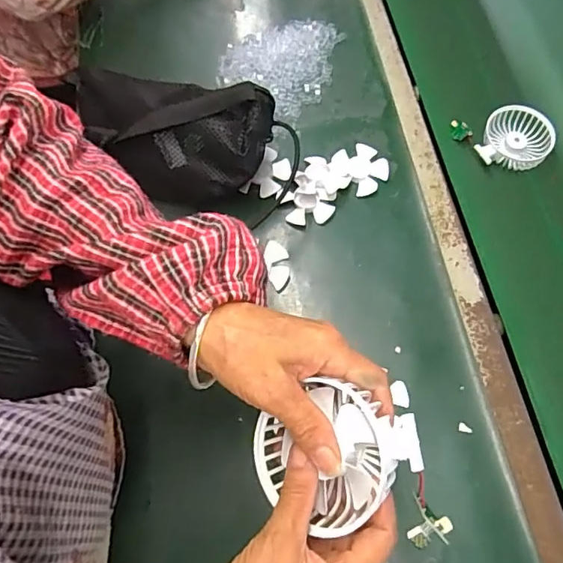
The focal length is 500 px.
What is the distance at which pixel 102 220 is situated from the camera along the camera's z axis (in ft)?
1.08

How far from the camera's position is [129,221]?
1.087 ft

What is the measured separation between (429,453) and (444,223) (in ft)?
0.87

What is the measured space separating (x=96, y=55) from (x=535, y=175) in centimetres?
63.3

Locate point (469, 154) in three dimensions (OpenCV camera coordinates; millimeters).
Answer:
(247, -167, 623)

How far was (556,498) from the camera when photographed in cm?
47.0

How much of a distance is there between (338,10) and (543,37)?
300 mm

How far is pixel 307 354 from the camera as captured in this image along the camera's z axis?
28.7cm

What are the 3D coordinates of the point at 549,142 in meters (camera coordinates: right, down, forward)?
(0.341, -0.178, 0.589)

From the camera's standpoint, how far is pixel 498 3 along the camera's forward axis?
2.364ft

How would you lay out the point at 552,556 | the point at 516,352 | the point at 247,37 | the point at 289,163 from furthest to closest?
1. the point at 247,37
2. the point at 289,163
3. the point at 516,352
4. the point at 552,556

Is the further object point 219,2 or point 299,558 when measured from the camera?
point 219,2

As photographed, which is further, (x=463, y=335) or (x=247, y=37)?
(x=247, y=37)

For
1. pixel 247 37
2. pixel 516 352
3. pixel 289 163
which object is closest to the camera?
pixel 516 352

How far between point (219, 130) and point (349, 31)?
0.979 ft

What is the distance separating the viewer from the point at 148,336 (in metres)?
0.32

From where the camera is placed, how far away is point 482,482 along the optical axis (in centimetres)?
47.9

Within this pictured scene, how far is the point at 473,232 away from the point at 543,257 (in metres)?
0.09

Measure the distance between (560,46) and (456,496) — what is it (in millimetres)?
611

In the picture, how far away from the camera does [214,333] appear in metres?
0.29

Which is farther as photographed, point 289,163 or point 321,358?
point 289,163

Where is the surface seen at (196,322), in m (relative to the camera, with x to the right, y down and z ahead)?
(-0.045, 0.022, 0.294)

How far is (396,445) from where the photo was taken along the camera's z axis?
0.900 feet
